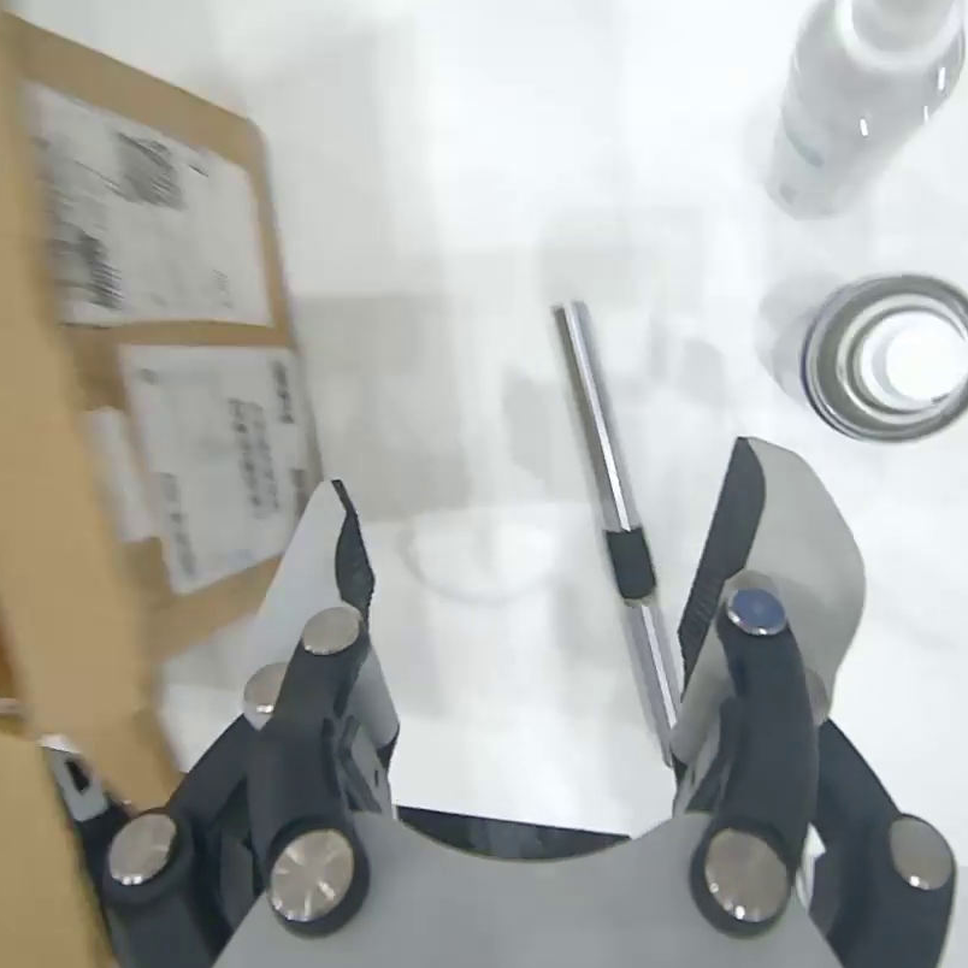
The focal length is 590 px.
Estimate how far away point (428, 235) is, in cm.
27.4
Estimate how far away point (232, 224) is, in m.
0.263
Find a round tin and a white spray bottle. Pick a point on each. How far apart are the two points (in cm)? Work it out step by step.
Round tin: at (896, 360), depth ≈ 13.6 cm
White spray bottle: at (869, 93), depth ≈ 12.1 cm
Difference in the image plane ≈ 5.8 cm
Depth difference = 13.6 - 12.1 = 1.5 cm
Total distance = √(difference in the image plane² + depth difference²) = √(5.8² + 1.5²) = 6.0 cm
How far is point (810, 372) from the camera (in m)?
0.158
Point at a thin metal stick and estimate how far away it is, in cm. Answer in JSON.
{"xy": [602, 468], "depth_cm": 26.2}
